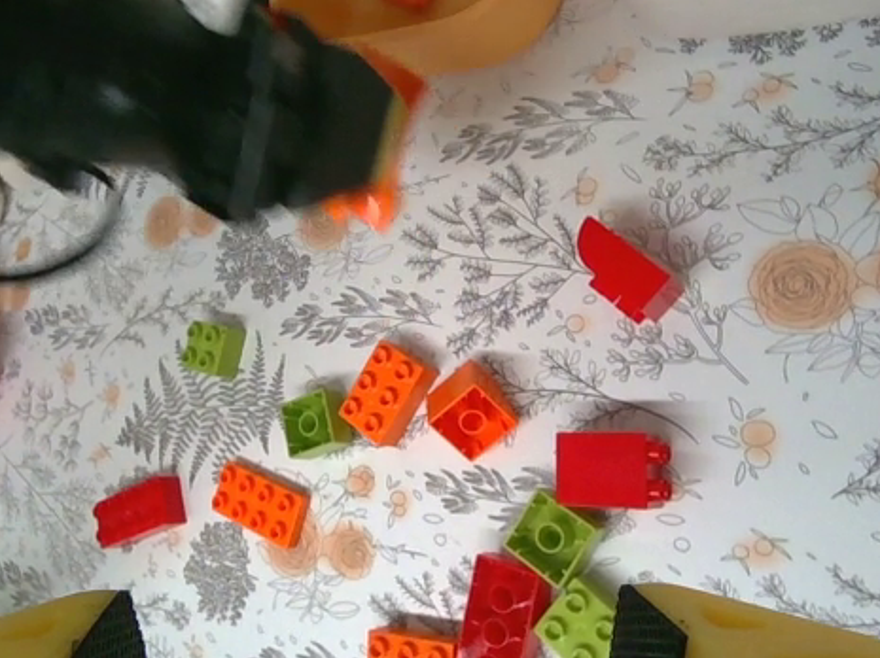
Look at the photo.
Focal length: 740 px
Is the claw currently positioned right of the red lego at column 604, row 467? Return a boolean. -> false
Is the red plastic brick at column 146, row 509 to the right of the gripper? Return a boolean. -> false
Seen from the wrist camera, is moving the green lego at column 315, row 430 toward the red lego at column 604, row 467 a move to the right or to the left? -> right
